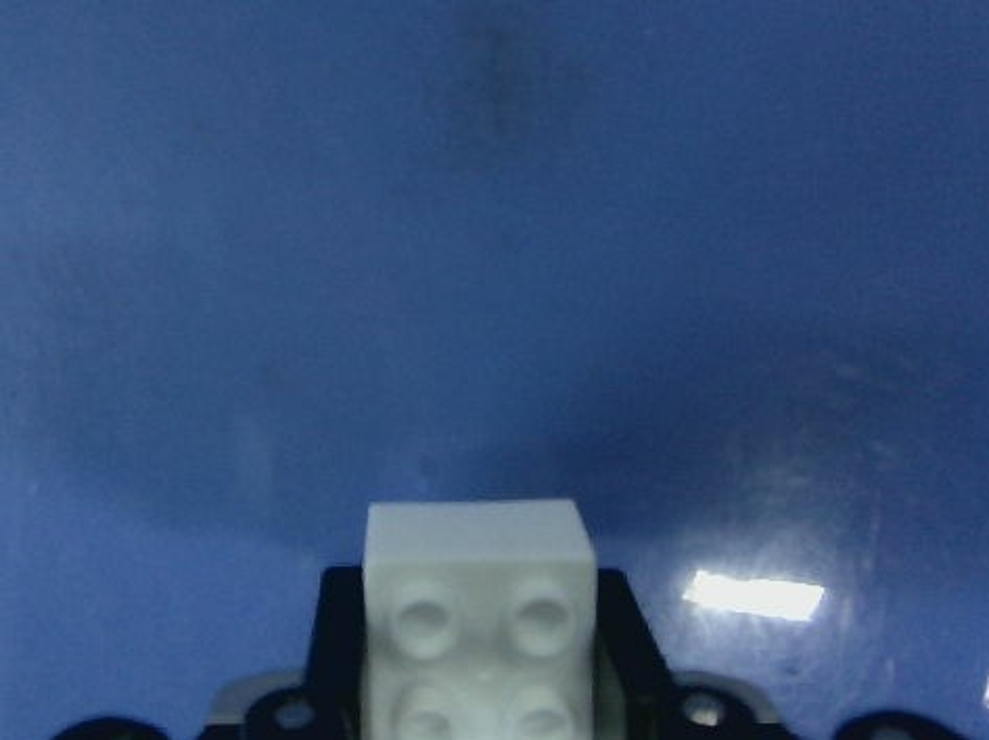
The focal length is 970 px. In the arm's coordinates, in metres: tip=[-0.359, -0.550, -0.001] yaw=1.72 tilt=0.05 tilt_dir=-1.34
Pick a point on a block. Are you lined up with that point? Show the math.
Block: pixel (477, 586)
Where the gripper would land: (481, 618)
Offset right in the image: about -0.002 m
Offset up in the image: about 0.015 m
Image right, in the arm's axes = (cos(yaw), sin(yaw)) = (cos(1.72), sin(1.72)) = (-0.149, 0.989)
Image up, in the arm's axes = (-sin(yaw), cos(yaw)) = (-0.989, -0.149)
Move = offset right * image right + offset up * image up = -0.002 * (-0.149, 0.989) + 0.015 * (-0.989, -0.149) = (-0.015, -0.004) m
Goal = tip + move = (-0.359, -0.550) + (-0.015, -0.004) = (-0.374, -0.554) m
Distance to move = sqrt((-0.015)^2 + (-0.004)^2) = 0.016 m
Lined up (within 0.02 m)? 0.016 < 0.02, so yes
